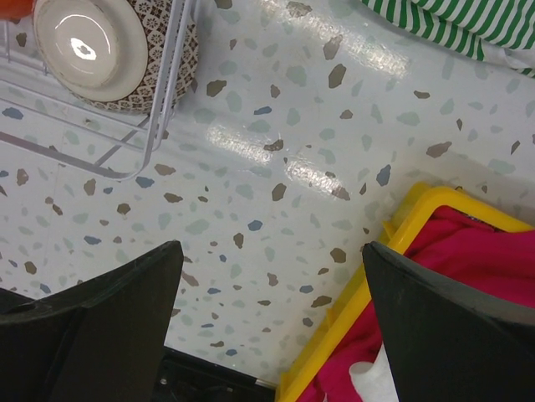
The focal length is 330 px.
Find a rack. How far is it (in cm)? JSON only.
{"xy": [151, 127], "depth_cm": 19.0}
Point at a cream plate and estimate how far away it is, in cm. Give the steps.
Position in the image: (92, 41)
Edge pixels: (40, 51), (147, 51)
Apparent size = 147 - 40 = 107 px
Real size ≈ 6.6 cm
Distance from the camera = focal length · real size / apparent size = 330 · 6.6 / 107 = 20.4 cm
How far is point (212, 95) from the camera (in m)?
0.29
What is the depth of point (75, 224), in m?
0.36
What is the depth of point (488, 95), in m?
0.28
